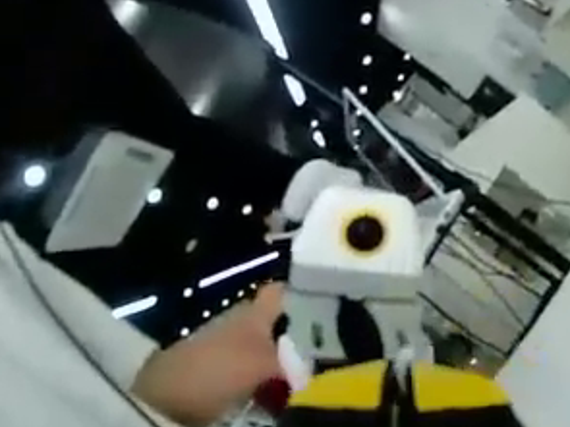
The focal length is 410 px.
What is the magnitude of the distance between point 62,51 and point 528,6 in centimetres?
394.1

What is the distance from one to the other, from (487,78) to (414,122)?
1183mm

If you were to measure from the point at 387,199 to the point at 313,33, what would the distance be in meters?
4.357

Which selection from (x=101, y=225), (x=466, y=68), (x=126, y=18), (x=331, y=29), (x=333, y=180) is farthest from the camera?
(x=331, y=29)

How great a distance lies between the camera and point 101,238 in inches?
119.77

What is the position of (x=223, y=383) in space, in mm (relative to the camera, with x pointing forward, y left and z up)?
(337, 62, -149)

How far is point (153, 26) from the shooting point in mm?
632

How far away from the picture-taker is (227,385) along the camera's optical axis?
33.6 centimetres

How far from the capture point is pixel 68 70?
2202mm

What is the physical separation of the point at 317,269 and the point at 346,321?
0.035 meters

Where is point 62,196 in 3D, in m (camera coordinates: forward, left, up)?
(2.446, 1.529, 0.083)

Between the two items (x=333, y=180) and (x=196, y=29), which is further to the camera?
(x=196, y=29)

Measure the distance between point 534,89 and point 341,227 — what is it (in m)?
4.183

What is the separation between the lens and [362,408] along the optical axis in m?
0.084

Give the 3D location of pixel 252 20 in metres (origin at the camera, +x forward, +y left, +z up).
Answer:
(2.844, 0.318, 1.442)

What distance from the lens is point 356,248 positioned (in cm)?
21.8

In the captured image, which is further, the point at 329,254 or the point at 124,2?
the point at 124,2

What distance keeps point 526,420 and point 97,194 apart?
2825 mm

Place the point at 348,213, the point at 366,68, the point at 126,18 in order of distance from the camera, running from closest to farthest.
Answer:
the point at 348,213 < the point at 126,18 < the point at 366,68

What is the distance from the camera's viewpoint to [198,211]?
4.828m

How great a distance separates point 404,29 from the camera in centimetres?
400.3

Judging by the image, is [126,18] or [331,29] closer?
[126,18]

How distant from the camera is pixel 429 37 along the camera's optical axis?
3810mm
